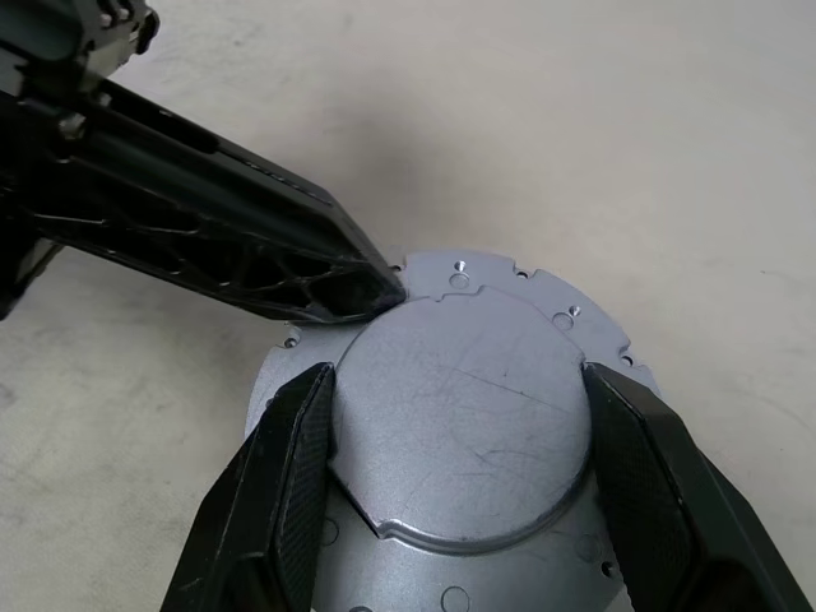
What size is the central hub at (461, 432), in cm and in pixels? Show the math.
Actual span ≈ 5.2 cm
Edge pixels: (454, 551), (470, 294)
Span in pixels = √((470 − 454)² + (551 − 294)²) = 257 px
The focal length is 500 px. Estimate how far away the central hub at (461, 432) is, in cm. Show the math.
Distance from the camera = focal length × actual span / span in pixels = 500 × 5.2 / 257 = 10.1 cm
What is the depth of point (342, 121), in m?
0.186
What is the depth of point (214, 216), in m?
0.084
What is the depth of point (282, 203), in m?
0.089
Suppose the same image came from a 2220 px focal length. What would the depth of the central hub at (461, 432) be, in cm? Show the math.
Distance from the camera = focal length × actual span / span in pixels = 2220 × 5.2 / 257 = 44.9 cm
